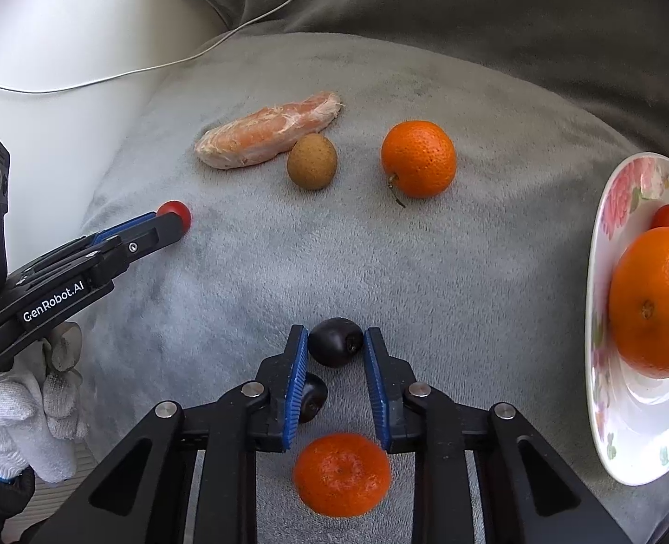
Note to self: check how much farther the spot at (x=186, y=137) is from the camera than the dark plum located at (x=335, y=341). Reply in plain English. Relative to the dark plum located at (x=335, y=341), the spot at (x=186, y=137) is further back by 3.1 inches.
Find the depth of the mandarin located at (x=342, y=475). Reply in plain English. Looking through the camera, the mandarin located at (x=342, y=475) is about 3.6 inches away.
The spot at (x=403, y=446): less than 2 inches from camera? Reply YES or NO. NO
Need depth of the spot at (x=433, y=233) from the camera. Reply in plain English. Along the camera's viewing axis, the spot at (x=433, y=233) is 5.1 inches out.
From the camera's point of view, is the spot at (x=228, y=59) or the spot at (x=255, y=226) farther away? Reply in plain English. Of the two, the spot at (x=255, y=226) and the spot at (x=228, y=59), the farther is the spot at (x=228, y=59).
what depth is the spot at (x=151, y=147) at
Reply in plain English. Looking through the camera, the spot at (x=151, y=147) is about 8.2 inches away.
